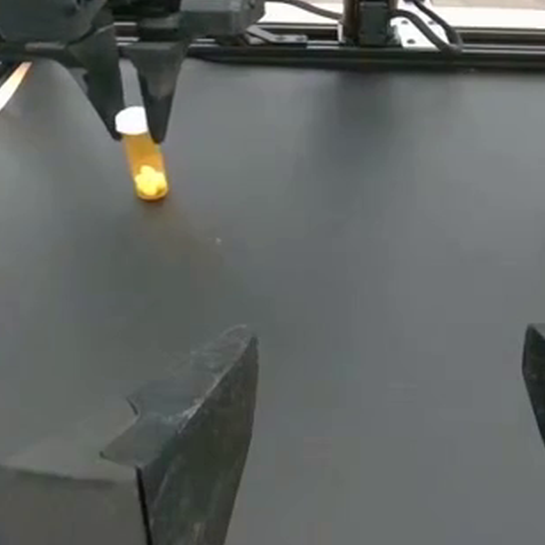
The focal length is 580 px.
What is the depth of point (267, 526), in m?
0.250
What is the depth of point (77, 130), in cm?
48.4
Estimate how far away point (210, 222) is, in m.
0.399
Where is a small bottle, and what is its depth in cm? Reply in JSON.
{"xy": [144, 153], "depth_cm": 39.5}
